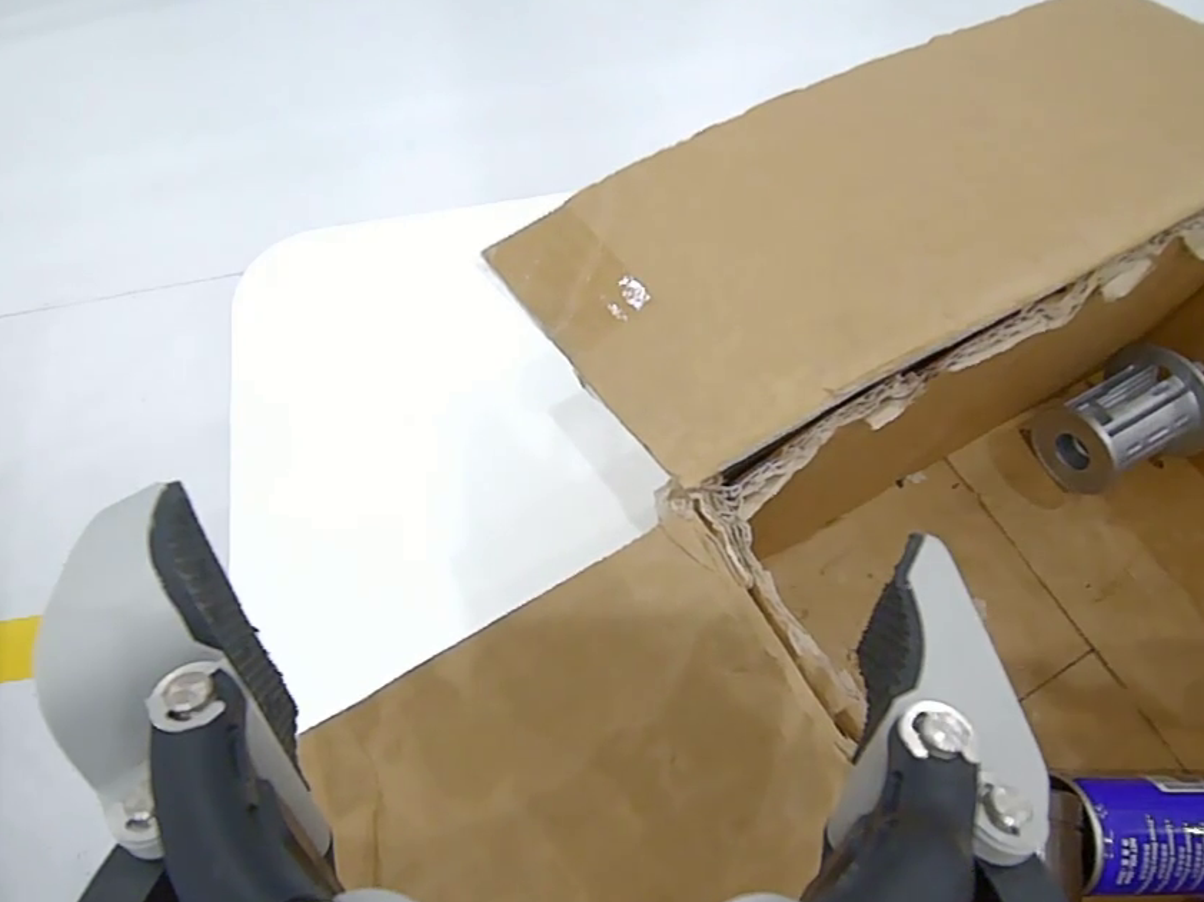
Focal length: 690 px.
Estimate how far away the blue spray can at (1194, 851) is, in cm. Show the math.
Physical span ≈ 4.2 cm
Edge pixels: (1194, 898), (1195, 781)
Span in the image = √((1195 - 1194)² + (898 - 781)²) = 117 px
Distance from the camera = focal length · physical span / span in the image = 690 · 4.2 / 117 = 24.8 cm
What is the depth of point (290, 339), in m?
0.367
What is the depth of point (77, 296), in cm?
124.8
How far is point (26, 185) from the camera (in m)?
1.351
